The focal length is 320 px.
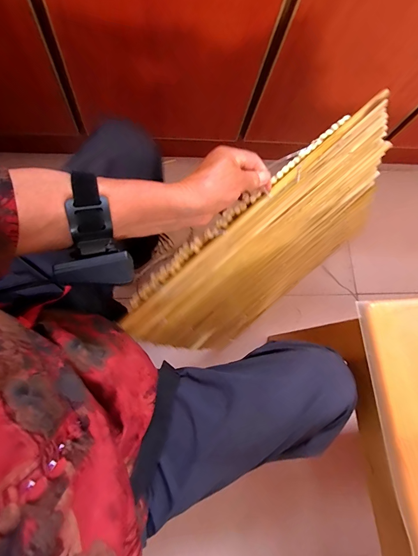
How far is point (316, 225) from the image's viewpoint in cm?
54.4

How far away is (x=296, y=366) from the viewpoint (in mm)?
405

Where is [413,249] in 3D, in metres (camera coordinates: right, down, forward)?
(0.793, -0.114, 1.257)

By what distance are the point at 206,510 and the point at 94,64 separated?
0.95 meters

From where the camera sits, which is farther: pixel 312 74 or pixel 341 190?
pixel 312 74

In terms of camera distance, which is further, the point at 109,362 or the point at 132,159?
the point at 132,159

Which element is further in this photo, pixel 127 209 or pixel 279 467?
pixel 279 467

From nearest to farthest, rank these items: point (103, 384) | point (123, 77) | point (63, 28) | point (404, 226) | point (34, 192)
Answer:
point (34, 192) < point (103, 384) < point (63, 28) < point (123, 77) < point (404, 226)

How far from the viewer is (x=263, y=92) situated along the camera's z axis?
0.65 m

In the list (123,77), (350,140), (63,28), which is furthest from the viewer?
(123,77)

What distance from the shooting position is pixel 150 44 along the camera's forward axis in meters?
0.54

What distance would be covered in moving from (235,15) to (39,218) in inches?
19.29

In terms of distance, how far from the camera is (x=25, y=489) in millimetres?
184

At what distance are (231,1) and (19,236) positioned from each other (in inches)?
19.70

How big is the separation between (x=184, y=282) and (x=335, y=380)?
0.725ft

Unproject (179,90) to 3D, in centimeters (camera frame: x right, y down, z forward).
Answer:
(-6.0, -38.0, 62.1)

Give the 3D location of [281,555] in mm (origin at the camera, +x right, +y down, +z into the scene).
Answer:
(153, 591, 700)

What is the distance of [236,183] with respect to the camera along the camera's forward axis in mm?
315

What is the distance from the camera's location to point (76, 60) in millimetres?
531

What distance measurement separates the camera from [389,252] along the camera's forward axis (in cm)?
130.6

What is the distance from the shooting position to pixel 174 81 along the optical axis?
60.3 cm

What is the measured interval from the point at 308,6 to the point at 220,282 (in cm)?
45.4
